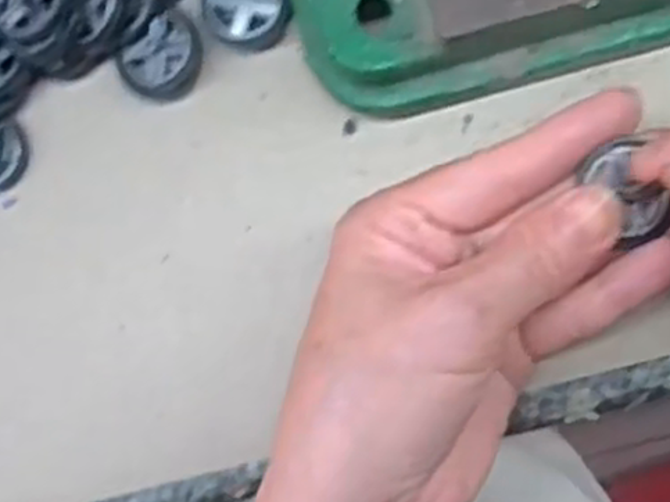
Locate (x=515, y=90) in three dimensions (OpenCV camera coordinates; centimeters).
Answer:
(5.6, -5.0, 31.3)

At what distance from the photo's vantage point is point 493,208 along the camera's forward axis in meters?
0.27

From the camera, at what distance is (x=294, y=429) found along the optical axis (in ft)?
0.85

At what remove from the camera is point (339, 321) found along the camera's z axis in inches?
10.23

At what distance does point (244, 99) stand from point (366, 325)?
11.1cm

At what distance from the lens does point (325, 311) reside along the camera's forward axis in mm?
266

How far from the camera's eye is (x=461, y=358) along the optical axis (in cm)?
24.6

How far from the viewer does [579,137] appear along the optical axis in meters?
0.26

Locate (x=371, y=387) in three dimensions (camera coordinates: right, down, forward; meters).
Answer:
(0.009, 0.033, 0.246)

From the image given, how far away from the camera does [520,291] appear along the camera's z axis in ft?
0.83

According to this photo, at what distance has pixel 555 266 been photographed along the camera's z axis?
254mm

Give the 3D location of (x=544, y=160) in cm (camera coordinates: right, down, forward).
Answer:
(5.5, -2.4, 26.1)

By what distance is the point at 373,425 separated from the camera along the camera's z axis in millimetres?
245
